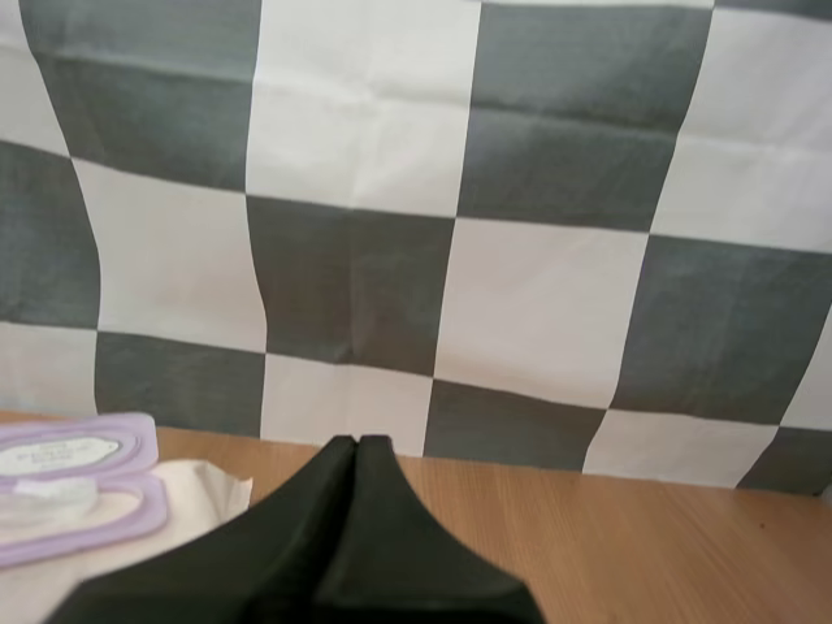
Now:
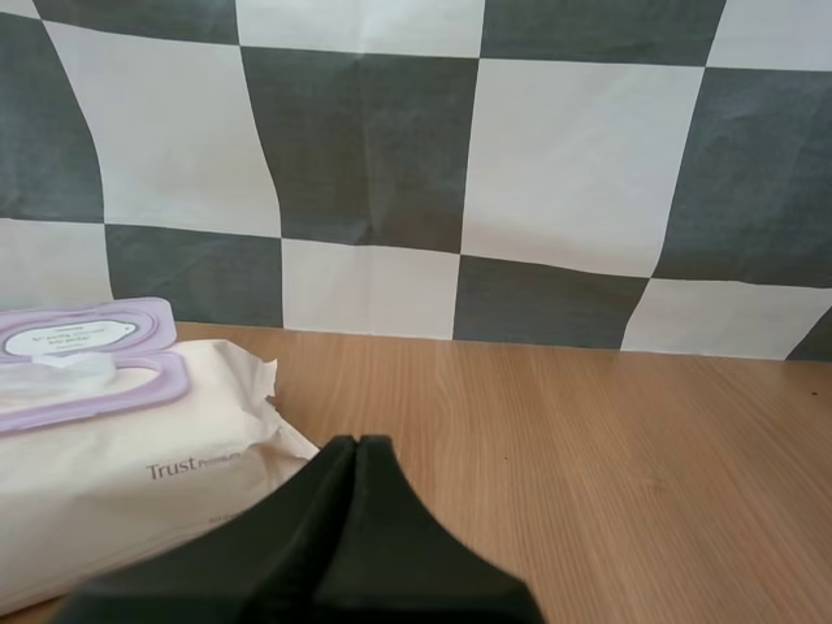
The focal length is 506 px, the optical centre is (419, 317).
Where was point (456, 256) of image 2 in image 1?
[430, 379]
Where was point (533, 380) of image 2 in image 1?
[497, 503]
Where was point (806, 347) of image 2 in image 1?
[753, 477]
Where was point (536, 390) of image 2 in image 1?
[499, 514]
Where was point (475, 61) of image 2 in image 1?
[451, 220]
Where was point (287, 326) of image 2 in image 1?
[264, 437]
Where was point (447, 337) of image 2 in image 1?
[418, 454]
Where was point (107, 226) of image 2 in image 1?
[99, 333]
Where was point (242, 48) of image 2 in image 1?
[247, 196]
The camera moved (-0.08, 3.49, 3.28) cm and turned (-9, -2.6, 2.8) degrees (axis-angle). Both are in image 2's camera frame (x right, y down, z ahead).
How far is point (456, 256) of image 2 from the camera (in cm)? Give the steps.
Match in image 1: (430, 379)
Lens distortion: small
Without the rotation = (430, 379) rotated by (9, 2.6, -2.8) degrees = (454, 298)
Parallax in y = 298 - 256 = 42 px
Pixels from centre = 298 - 317 = -19 px
Depth = (focal length * move down - pixels from centre * move ahead) / parallax = (506 * 3.49 - (-19) * 3.28) / 42 = (1765.94 - (-62.32)) / 42 = 1828.26 / 42 = 43.5 cm
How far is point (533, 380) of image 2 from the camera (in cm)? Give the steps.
Match in image 1: (497, 503)
Lens distortion: small
Without the rotation = (497, 503) rotated by (9, 2.6, -2.8) degrees = (524, 414)
Parallax in y = 414 - 380 = 34 px
Pixels from centre = 414 - 317 = 97 px
Depth = (focal length * move down - pixels from centre * move ahead) / parallax = (506 * 3.49 - 97 * 3.28) / 34 = (1765.94 - 318.16) / 34 = 1447.78 / 34 = 42.6 cm
